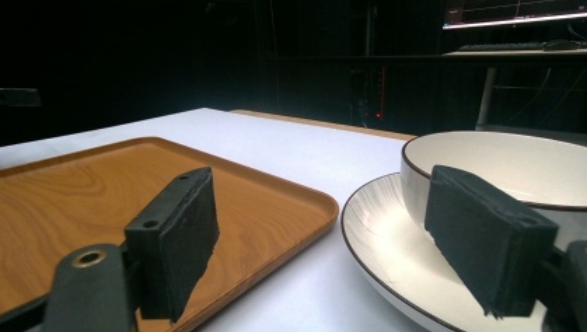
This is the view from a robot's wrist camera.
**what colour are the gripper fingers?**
dark grey, almost black

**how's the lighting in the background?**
very dark

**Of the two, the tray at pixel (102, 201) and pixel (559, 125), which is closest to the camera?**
the tray at pixel (102, 201)

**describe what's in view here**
A gripper's two dark fingers are open over a white table, with a wooden tray on the left and a cream bowl sitting on a plate on the right.

